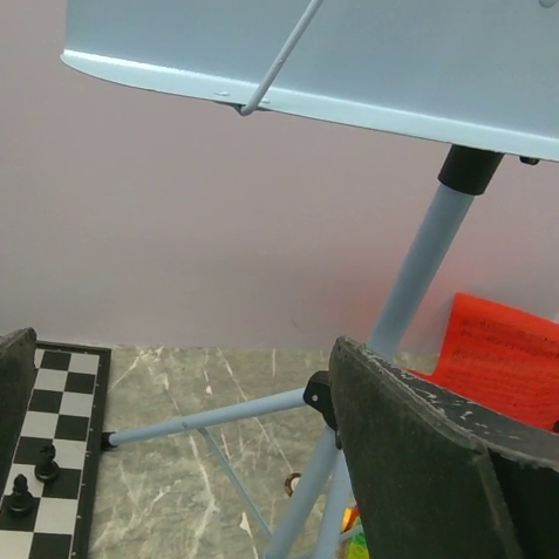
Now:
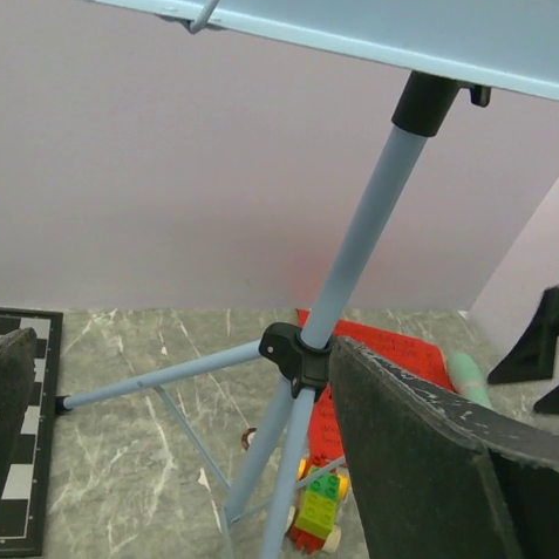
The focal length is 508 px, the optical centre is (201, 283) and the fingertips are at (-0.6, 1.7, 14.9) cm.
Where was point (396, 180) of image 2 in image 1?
[445, 232]
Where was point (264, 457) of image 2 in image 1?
[308, 504]
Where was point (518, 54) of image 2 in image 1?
out of view
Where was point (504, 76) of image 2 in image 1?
[548, 143]
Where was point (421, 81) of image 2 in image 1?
[463, 149]
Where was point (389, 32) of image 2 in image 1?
[430, 105]
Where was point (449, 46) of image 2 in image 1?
[490, 117]
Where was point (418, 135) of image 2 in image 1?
[465, 193]
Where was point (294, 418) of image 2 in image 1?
[339, 466]
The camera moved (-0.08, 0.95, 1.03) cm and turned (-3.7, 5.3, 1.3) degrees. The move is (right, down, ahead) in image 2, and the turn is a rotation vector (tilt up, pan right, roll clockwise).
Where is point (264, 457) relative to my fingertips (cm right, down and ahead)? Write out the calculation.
Same point in image 1: (308, 504)
Lens distortion: small
Without the rotation = (308, 504) rotated by (3.7, -5.3, -1.3) degrees = (262, 461)
Shift in y = 461 - 457 = 4 px, too small to triangulate
Depth ~ 38.0 cm
Right of the camera = (x - centre x) * depth / focal length = (264 - 201) * 38.0 / 508 = 4.7 cm
Down from the camera = (y - centre y) * depth / focal length = (457 - 283) * 38.0 / 508 = 13.0 cm
From the fingertips = (right, down, depth) - fingertips = (4.7, 13.0, 38.0) - (-0.6, 1.7, 14.9) = (5.3, 11.3, 23.1) cm
Between the fingers? no
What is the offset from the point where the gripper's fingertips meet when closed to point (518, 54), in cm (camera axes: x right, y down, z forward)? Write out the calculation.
Same point in image 1: out of view, so can't triangulate
Depth ~ 20.1 cm
Right of the camera ~ 12.7 cm
Down from the camera ~ -9.2 cm
From the fingertips = (right, down, depth) - fingertips = (12.7, -9.2, 20.1) - (-0.6, 1.7, 14.9) = (13.3, -10.9, 5.2) cm
Between the fingers? no
